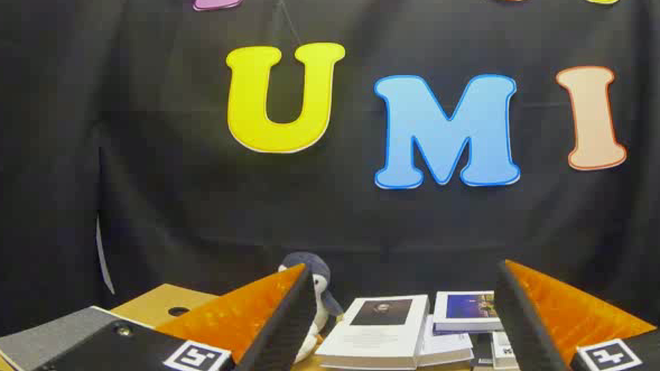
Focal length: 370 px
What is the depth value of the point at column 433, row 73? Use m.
Maybe 0.85m.
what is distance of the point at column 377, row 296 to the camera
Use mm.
Somewhere near 924mm.
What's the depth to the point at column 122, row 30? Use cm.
100cm or so.
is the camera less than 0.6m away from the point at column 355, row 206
No
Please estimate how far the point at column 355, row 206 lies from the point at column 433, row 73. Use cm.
It's about 43cm.
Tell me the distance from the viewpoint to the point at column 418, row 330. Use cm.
Approximately 59cm.
